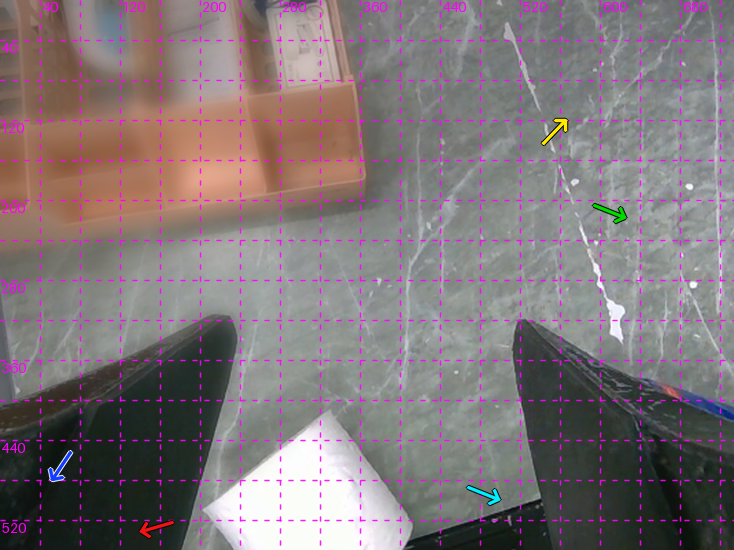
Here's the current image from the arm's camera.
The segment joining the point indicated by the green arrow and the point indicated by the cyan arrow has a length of 276 mm.
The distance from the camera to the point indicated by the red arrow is 101 mm.
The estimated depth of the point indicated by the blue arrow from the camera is 75 mm.
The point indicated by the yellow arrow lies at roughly 503 mm from the camera.
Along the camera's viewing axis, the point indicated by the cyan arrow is 439 mm out.
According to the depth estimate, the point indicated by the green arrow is 485 mm from the camera.
